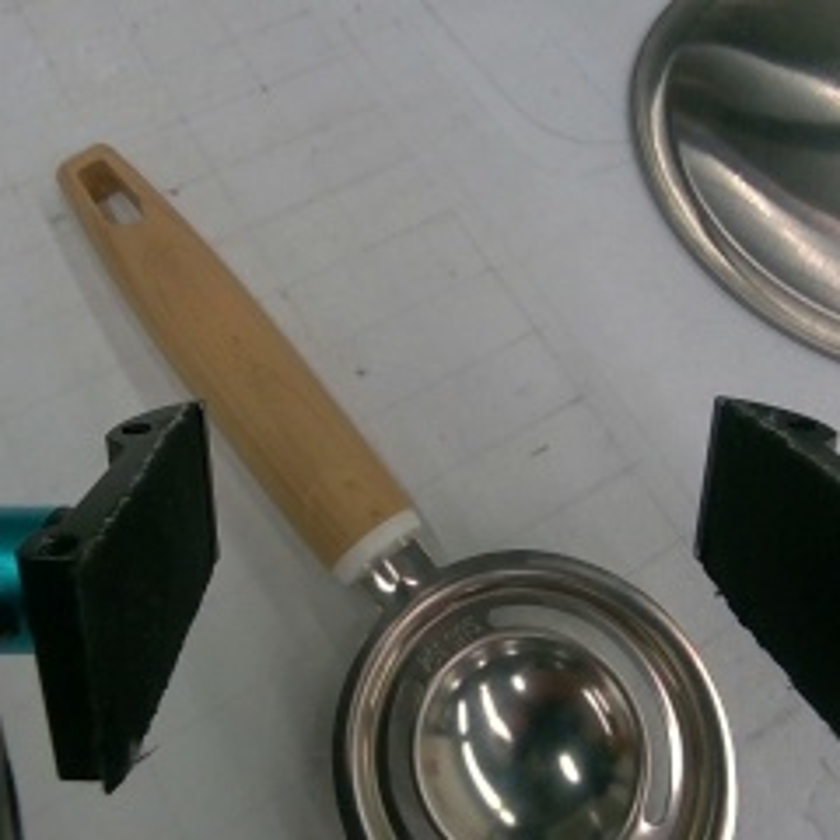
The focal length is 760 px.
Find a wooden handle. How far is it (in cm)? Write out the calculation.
Location: (313, 463)
Edge pixels: (190, 385), (271, 324)
Apparent span = √((271 − 190)² + (385 − 324)²) = 101 px
True span ≈ 2.1 cm
Distance from the camera = focal length × true span ÷ apparent span = 760 × 2.1 ÷ 101 = 15.8 cm
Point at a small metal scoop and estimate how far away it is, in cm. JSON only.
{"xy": [533, 726], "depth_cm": 14.3}
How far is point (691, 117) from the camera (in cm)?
20.3
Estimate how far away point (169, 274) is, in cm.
16.7
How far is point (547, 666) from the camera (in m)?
0.147
